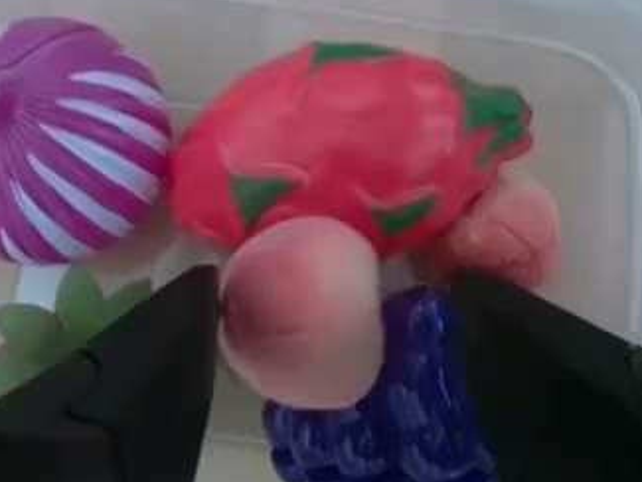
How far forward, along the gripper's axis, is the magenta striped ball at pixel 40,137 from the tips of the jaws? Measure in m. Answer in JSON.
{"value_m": 0.024}
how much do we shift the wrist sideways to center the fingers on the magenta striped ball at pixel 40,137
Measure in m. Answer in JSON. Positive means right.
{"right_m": -0.057}
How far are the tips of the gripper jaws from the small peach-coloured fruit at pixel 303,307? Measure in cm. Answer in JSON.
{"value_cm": 0.8}
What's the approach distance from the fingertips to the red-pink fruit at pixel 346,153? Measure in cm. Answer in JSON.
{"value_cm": 1.6}
